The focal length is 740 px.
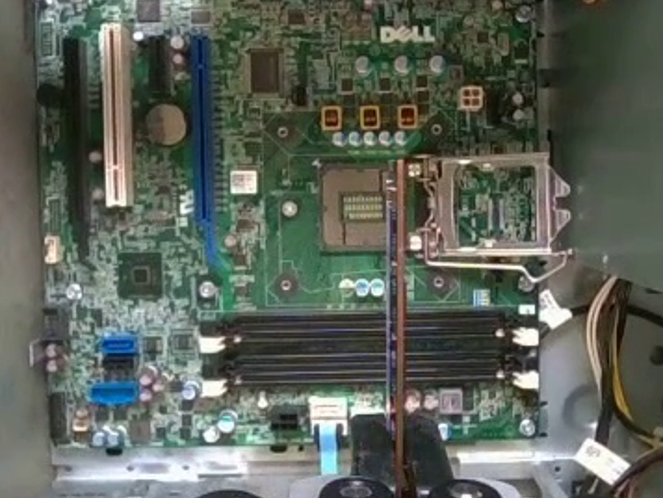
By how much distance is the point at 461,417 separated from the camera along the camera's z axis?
1.214ft

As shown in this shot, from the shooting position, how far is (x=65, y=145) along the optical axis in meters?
0.36

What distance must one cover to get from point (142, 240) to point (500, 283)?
17.8 cm

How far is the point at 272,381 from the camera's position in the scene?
364mm

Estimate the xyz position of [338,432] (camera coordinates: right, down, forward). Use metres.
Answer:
(0.004, 0.089, 0.363)

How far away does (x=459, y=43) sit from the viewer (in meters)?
0.35

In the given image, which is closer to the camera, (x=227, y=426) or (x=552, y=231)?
(x=552, y=231)

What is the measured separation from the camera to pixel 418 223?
14.11 inches

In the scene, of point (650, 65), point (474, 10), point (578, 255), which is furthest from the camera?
point (474, 10)

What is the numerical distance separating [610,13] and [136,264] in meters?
0.24

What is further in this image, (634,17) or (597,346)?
(597,346)

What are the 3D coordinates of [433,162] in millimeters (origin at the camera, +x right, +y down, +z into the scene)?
(49, -42, 352)

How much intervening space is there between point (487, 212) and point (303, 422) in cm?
13.8

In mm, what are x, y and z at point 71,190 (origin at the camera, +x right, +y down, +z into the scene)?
(-125, -28, 355)

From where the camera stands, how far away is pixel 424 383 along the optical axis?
1.194ft

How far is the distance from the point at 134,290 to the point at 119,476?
99mm

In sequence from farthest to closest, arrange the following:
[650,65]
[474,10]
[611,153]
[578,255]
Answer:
[474,10] > [578,255] > [611,153] > [650,65]

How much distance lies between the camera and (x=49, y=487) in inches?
14.83

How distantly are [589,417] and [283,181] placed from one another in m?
0.20

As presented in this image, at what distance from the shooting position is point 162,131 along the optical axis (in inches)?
13.87

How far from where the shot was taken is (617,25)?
0.886 ft

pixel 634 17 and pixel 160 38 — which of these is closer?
pixel 634 17

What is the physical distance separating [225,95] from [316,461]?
0.19m
